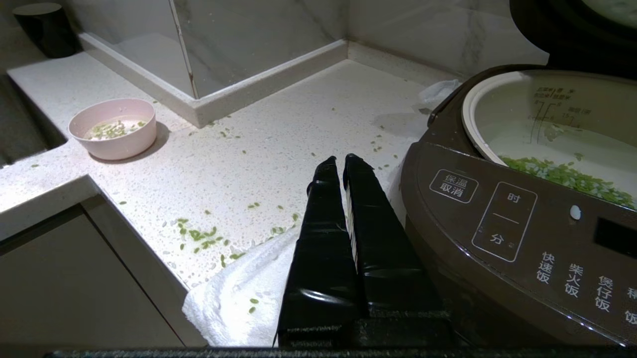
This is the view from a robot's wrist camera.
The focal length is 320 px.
Q: At what distance from the camera does the cooker at x=497, y=233 appear?
A: 15.2 cm
Q: So how far away from us is point x=258, y=267 in this picture?
A: 35.0 cm
Q: From the viewpoint of this shot, is the pot at x=542, y=125 under 84 cm away? Write 1 for yes and 0 for no.
A: 1
Q: Find the distance between point x=209, y=211 and the camera.
A: 41.7 cm
Q: How far into the scene is point x=472, y=220, counting from the camera?
A: 15.8 cm
Q: Check the photo: how much farther is point x=99, y=19 than point x=537, y=96?
A: 28.5 cm
Q: Tell me the distance between the camera and the white towel at x=239, y=293.
A: 32.8 cm
